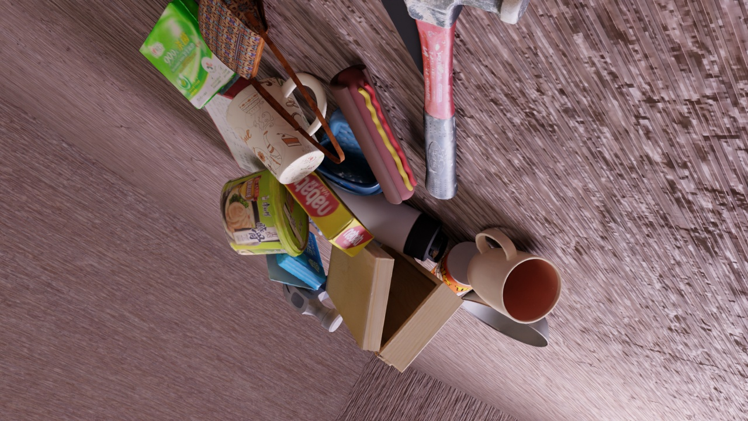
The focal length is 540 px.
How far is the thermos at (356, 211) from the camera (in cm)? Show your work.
Edges: (286, 188), (447, 244)
Real size parallel to the image plane ~ 24.8 cm
Size in pixels = sqrt((447 - 286)**2 + (244 - 188)**2) = 170 px
Distance = focal length * real size / size in pixels = 540 * 24.8 / 170 = 78.8 cm
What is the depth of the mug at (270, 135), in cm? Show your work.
Edges: (280, 79), (281, 183)
Real size parallel to the image plane ~ 11.5 cm
Size in pixels = sqrt((281 - 280)**2 + (183 - 79)**2) = 104 px
Distance = focal length * real size / size in pixels = 540 * 11.5 / 104 = 59.7 cm
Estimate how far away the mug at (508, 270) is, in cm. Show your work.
Edges: (475, 241), (560, 295)
Real size parallel to the image plane ~ 12.6 cm
Size in pixels = sqrt((560 - 475)**2 + (295 - 241)**2) = 101 px
Distance = focal length * real size / size in pixels = 540 * 12.6 / 101 = 67.4 cm
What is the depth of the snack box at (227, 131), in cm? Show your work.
Edges: (237, 78), (255, 172)
Real size parallel to the image plane ~ 13.8 cm
Size in pixels = sqrt((255 - 237)**2 + (172 - 78)**2) = 96 px
Distance = focal length * real size / size in pixels = 540 * 13.8 / 96 = 77.6 cm
